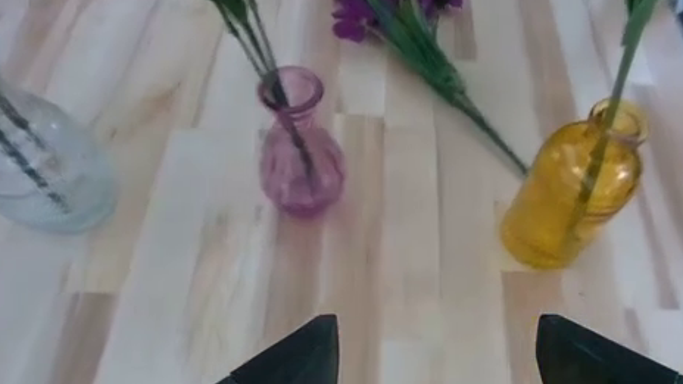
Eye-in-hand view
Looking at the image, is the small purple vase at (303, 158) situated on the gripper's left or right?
left
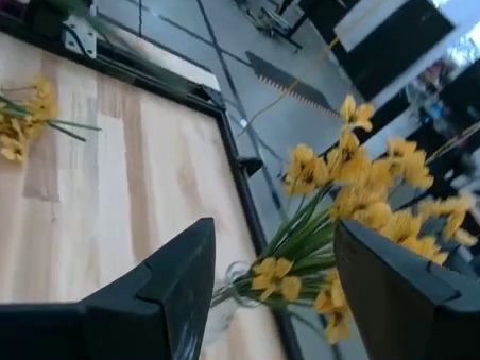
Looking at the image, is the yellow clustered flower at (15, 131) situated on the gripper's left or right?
left
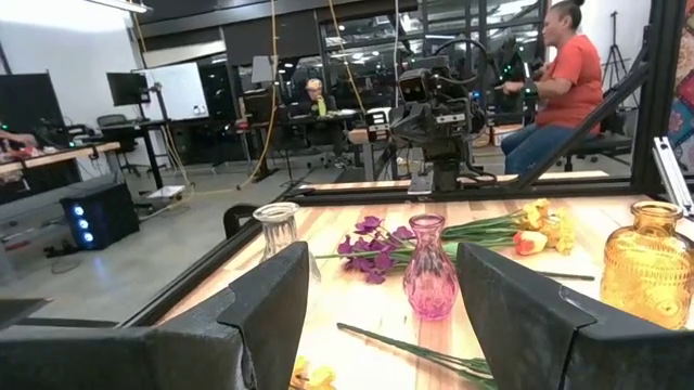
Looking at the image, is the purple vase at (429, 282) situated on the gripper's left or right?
right
